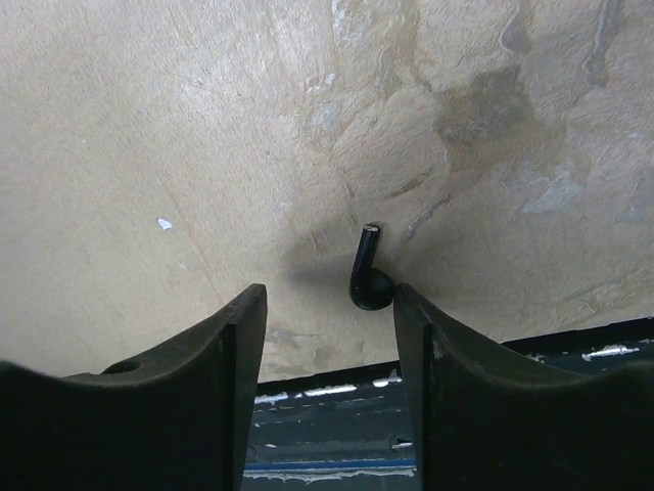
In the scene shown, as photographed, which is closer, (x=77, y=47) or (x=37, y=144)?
(x=77, y=47)

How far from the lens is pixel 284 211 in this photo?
0.467 ft

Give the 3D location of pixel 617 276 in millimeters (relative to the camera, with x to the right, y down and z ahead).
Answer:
(90, 8, 126)

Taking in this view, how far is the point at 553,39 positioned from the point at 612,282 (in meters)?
0.079

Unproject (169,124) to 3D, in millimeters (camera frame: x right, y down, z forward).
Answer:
(-55, -42, 133)

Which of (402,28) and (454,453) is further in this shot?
(402,28)

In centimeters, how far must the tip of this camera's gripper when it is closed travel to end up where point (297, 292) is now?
2.0

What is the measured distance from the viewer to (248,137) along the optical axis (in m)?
0.129

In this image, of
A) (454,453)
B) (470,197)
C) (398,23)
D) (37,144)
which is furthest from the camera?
(37,144)

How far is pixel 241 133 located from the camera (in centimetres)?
12.8

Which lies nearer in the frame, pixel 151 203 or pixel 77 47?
pixel 77 47

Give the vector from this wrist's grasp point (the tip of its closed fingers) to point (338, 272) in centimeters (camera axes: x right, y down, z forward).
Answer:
(0.3, -0.8, 0.3)

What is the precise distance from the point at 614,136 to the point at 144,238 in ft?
0.549

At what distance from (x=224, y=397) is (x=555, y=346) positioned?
0.397 feet

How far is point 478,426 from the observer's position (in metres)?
0.063

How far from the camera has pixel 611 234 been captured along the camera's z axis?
0.119m

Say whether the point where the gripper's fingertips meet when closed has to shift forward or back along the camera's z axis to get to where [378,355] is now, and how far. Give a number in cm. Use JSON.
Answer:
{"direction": "forward", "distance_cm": 2.5}

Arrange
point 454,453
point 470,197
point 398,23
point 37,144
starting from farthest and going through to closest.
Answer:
point 37,144, point 470,197, point 398,23, point 454,453

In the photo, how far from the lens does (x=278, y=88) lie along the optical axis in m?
0.117

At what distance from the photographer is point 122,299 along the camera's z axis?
196mm

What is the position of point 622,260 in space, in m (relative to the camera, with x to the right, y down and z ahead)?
(0.089, 0.003, 0.122)

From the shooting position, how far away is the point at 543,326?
0.145 metres

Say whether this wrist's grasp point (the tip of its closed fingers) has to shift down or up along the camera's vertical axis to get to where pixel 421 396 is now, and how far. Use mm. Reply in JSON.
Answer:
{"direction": "down", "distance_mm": 22}

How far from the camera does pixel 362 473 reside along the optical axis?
223 millimetres

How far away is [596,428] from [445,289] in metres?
0.107

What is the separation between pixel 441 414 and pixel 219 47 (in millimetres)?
112

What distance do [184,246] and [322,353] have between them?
7.7 cm
